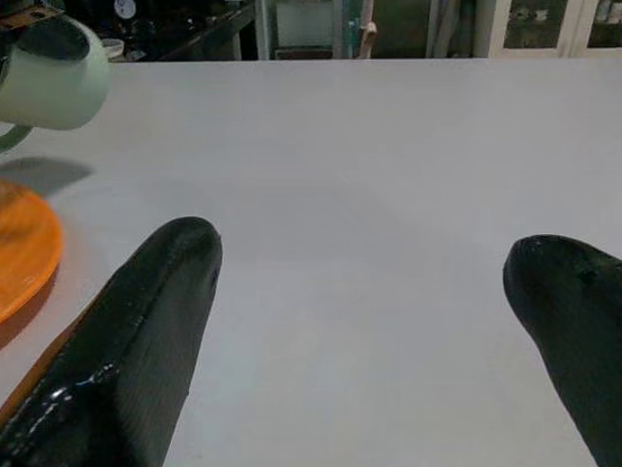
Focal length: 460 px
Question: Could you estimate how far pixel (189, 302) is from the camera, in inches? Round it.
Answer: 3

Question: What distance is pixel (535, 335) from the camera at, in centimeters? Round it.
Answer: 9

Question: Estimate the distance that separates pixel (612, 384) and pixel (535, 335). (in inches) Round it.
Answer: 1

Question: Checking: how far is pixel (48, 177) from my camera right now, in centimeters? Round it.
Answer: 35

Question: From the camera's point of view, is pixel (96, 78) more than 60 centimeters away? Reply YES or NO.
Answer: NO

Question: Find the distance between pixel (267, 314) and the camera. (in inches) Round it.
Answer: 8

